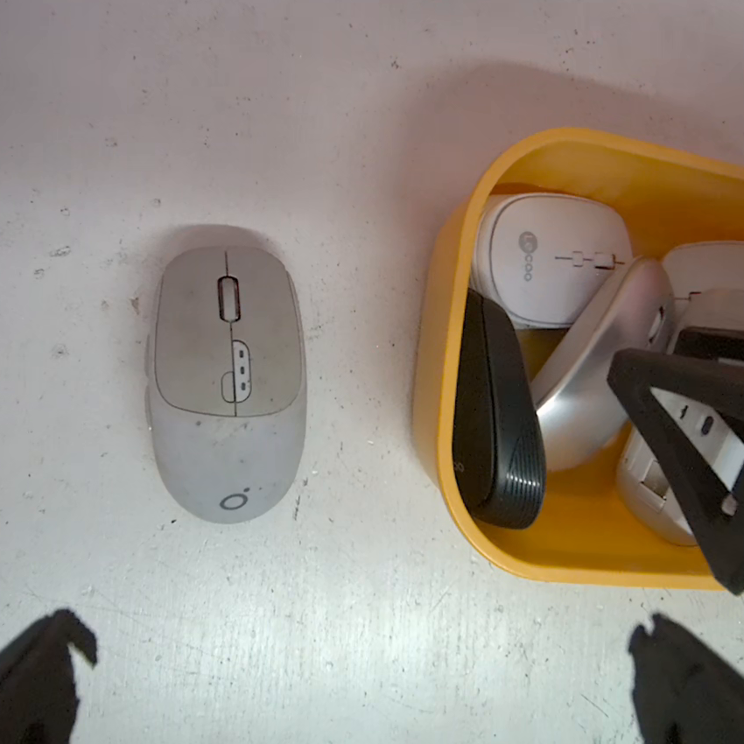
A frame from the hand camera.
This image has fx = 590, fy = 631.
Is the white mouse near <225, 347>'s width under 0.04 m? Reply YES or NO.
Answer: NO.
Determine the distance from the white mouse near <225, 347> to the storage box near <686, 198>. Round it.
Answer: About 0.21 m.
